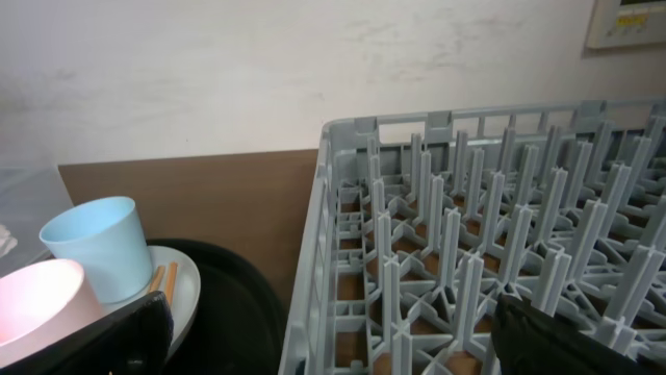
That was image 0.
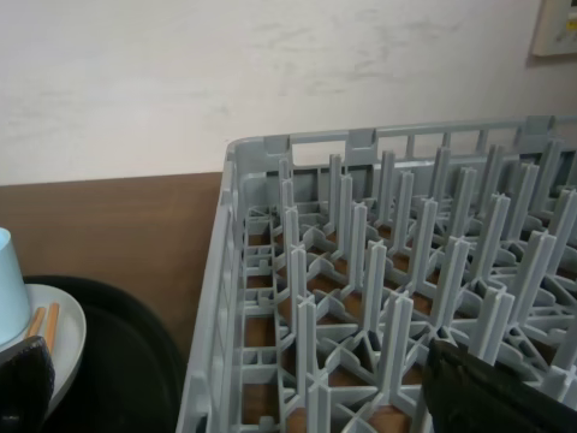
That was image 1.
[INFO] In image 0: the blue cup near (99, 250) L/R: left
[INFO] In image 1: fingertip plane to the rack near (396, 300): 10.0 centimeters
